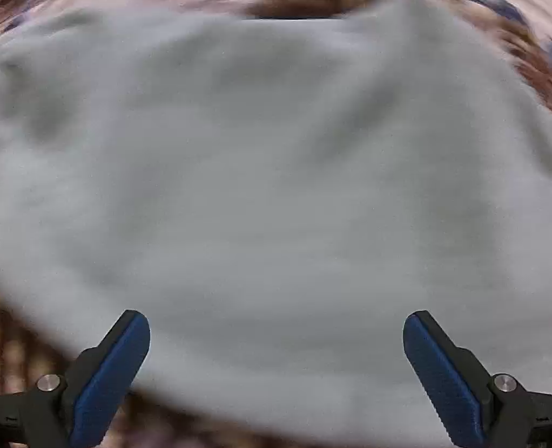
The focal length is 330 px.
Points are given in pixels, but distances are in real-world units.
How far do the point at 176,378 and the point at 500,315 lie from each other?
7.42 inches

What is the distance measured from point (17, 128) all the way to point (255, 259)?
0.22 metres

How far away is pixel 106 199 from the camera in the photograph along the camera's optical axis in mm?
180

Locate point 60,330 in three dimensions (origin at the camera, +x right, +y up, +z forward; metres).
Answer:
(-0.135, -0.068, 0.165)

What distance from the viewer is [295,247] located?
173 mm

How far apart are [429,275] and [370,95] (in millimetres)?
110

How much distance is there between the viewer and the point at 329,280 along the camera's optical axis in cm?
16.8

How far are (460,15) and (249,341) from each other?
291 millimetres

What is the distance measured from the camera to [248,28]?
0.622 feet

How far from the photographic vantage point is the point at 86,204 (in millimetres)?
180

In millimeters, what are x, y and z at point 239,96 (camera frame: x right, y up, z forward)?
(-22, 77, 187)

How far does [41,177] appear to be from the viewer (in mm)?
183

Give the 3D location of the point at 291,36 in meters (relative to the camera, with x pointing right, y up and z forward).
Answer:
(0.010, 0.120, 0.185)

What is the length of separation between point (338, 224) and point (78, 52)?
0.769ft

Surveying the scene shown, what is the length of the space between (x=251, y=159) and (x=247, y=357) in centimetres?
10.9

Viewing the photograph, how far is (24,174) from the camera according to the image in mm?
184

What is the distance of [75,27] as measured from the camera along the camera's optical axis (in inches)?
7.89

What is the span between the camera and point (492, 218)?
0.529ft
